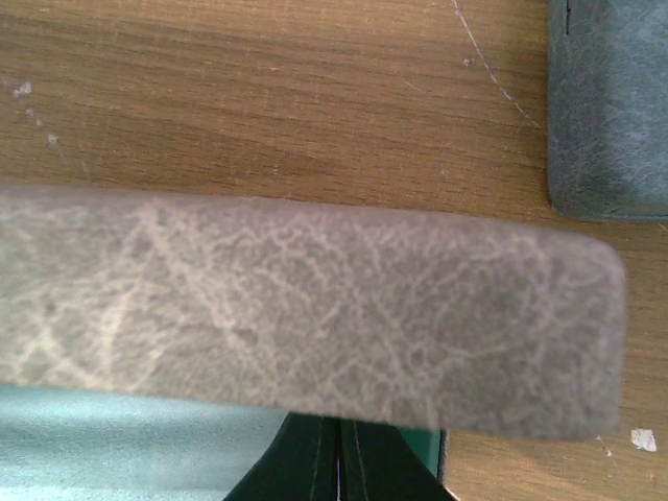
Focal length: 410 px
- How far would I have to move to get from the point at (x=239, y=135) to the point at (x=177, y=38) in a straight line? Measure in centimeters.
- Around 3.5cm
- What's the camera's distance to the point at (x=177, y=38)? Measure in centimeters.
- Around 12.0cm
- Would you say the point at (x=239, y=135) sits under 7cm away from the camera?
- No
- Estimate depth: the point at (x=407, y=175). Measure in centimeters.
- Around 11.5cm
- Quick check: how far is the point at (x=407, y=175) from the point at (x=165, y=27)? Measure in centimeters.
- Around 8.5cm
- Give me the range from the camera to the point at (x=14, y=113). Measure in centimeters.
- Around 12.3cm
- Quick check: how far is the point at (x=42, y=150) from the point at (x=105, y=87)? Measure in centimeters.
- Around 2.7cm
